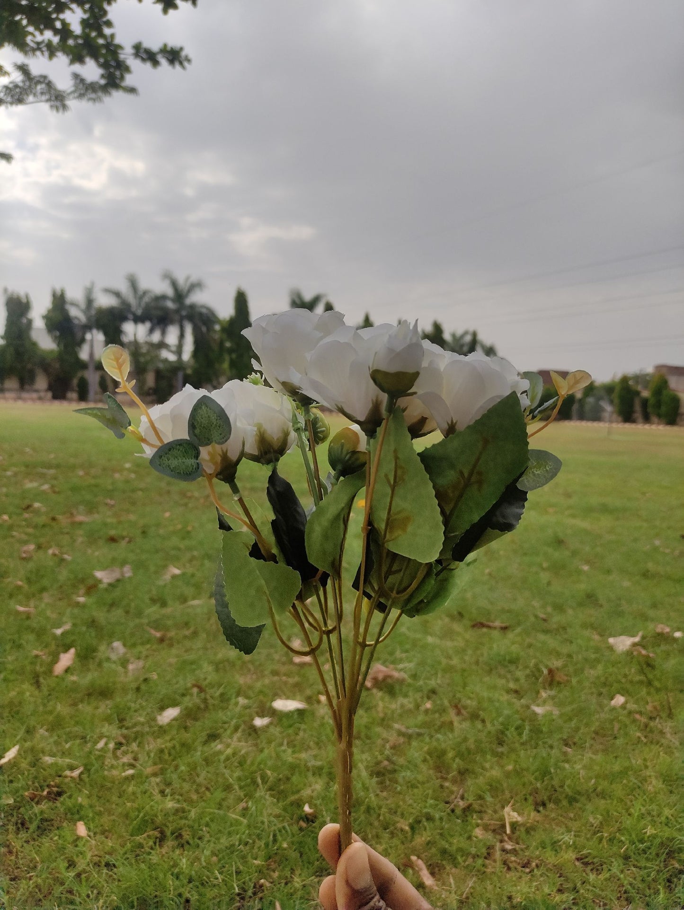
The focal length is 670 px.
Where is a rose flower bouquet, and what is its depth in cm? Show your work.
Position in the image: (362, 469)
Edges: (217, 597), (504, 360)
Span in pixels = √((504 - 217)² + (597 - 360)²) = 372 px
Physical span ≈ 17.5 cm
Depth = focal length · physical span / span in pixels = 670 · 17.5 / 372 = 31.5 cm
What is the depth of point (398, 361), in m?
0.268
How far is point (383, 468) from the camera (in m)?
0.294
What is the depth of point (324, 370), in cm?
28.9
